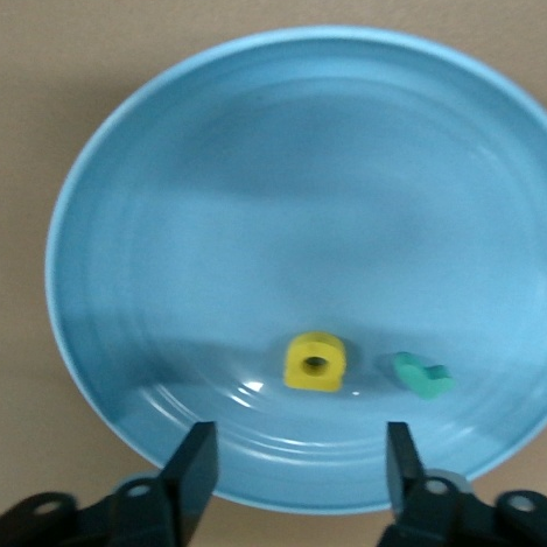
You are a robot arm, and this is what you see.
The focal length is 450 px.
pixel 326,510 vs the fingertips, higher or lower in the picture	lower
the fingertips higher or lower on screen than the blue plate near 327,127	lower
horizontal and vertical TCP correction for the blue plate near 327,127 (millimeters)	right 10, up 111
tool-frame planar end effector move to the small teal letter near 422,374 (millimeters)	right 51, up 15
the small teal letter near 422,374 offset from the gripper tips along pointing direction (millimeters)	31
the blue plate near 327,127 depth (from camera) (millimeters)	151
